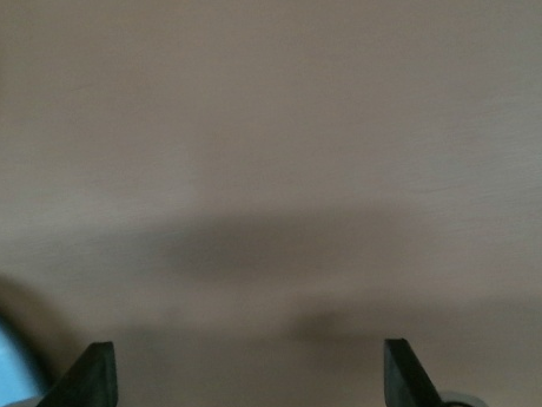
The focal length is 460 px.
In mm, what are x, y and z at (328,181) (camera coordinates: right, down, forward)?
(27, -11, 211)

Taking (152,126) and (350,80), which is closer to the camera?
(350,80)

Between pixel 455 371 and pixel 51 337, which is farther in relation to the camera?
pixel 51 337

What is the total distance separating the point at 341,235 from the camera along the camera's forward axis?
21.0 cm

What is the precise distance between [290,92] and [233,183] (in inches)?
2.02

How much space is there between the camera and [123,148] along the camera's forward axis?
235 mm

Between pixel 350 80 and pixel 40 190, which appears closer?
pixel 350 80

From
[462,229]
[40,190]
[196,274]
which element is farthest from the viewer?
[40,190]

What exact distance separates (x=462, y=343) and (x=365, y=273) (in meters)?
0.050

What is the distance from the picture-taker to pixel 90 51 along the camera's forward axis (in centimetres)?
24.1

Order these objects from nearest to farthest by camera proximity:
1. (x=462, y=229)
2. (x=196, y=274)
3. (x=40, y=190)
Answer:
(x=462, y=229) < (x=196, y=274) < (x=40, y=190)

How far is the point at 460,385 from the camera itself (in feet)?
0.648

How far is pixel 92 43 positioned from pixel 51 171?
0.236 feet

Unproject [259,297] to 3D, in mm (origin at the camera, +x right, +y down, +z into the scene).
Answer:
(-5, 44, 218)

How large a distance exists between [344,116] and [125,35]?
0.404ft

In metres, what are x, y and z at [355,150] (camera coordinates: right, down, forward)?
(0.039, -0.025, 0.209)

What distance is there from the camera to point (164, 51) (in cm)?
23.1

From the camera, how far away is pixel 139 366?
230 mm

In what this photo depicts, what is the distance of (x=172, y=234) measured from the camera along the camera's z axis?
0.228m

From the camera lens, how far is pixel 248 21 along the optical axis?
22.1cm

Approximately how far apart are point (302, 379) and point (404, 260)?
0.236 feet

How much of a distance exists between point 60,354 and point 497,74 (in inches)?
9.91

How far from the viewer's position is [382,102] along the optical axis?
0.206 meters
